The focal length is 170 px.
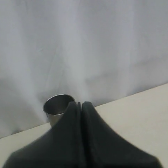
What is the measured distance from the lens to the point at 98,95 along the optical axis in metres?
0.658

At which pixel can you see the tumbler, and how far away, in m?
(56, 108), 0.518 m

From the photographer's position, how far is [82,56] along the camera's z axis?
0.557 meters

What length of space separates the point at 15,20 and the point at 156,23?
1.470 feet

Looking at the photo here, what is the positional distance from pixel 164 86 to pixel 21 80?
1.806ft

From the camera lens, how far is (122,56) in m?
0.607

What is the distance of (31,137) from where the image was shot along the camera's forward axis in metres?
0.597

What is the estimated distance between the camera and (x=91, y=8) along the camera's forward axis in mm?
490

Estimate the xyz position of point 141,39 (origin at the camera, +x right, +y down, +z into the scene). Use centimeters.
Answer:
(20.0, -15.4, 59.6)

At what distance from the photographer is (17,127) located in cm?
59.8

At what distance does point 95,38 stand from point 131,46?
142 mm

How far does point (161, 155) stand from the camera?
47.2 centimetres

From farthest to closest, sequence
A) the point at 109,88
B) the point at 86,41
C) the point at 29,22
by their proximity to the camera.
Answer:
the point at 109,88 → the point at 86,41 → the point at 29,22

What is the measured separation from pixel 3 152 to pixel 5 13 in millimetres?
422

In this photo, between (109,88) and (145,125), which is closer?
(145,125)

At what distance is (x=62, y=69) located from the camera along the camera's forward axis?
0.557 m

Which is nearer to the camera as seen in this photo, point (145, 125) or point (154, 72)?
point (145, 125)

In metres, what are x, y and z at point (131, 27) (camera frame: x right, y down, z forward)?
(0.154, -0.186, 0.559)
